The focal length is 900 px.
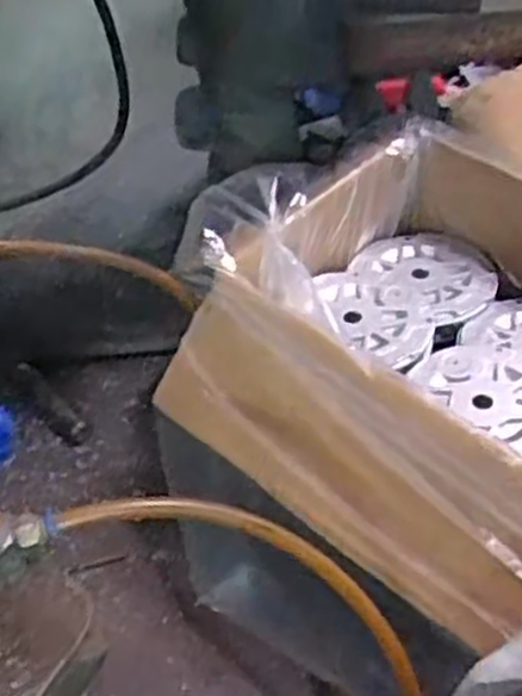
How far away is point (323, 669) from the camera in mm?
669

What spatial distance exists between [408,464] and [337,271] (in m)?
0.28

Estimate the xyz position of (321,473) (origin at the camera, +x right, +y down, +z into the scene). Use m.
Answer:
(0.045, 0.094, 0.656)

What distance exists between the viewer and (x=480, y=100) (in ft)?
3.60

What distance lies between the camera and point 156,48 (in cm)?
142.2

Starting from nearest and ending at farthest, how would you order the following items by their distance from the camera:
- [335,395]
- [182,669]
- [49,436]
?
[335,395]
[182,669]
[49,436]

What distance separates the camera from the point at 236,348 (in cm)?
71.3

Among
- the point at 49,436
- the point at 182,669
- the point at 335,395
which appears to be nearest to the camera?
the point at 335,395

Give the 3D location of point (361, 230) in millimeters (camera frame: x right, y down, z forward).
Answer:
(96, -108, 858)

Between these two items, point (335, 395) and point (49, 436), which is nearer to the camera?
point (335, 395)

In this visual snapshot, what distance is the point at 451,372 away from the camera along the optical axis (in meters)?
0.73

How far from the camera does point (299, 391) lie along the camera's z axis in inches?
26.53

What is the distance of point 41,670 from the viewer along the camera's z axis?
40.9cm

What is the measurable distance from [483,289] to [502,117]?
36.2cm

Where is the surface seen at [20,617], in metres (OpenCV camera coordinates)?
(-0.119, 0.135, 0.440)

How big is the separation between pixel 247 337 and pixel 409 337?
0.15 meters

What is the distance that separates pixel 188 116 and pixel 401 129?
0.26 meters

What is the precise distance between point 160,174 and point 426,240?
2.046 feet

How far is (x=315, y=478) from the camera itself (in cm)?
65.7

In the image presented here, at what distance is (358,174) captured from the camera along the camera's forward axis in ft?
2.69

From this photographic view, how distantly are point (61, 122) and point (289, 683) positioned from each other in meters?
0.95

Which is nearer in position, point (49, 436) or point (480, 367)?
point (480, 367)
